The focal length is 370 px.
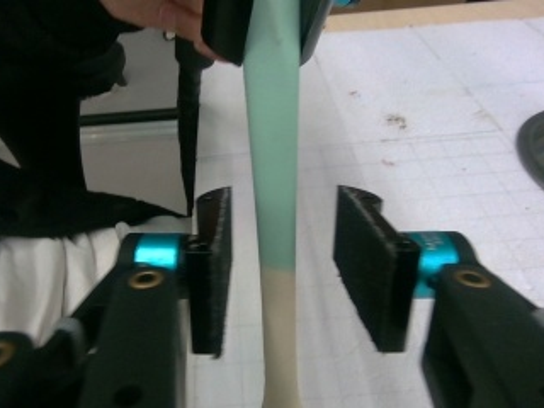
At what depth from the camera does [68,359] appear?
0.061 metres

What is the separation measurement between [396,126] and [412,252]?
26.4cm

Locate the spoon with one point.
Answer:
(272, 145)

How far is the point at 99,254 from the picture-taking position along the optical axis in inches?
11.85

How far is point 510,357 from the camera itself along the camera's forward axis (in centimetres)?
5.3

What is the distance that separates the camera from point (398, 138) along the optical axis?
30.6 cm

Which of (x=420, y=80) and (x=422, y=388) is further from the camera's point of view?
(x=420, y=80)

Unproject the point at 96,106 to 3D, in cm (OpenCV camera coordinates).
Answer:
(-74.6, -41.5, 150.8)

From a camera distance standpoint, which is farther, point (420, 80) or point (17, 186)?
point (420, 80)

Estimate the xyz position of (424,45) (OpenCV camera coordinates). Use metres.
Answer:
(0.164, -0.173, 0.411)

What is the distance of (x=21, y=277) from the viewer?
0.786ft

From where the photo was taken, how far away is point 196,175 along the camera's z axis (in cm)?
27.9

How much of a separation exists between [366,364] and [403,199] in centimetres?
11.9

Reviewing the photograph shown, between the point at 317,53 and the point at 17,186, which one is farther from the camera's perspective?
the point at 317,53

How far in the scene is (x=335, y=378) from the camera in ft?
0.601

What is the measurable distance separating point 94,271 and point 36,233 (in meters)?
0.054

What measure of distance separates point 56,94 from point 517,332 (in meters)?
0.382

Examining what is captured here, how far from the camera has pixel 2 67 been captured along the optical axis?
10.25 inches
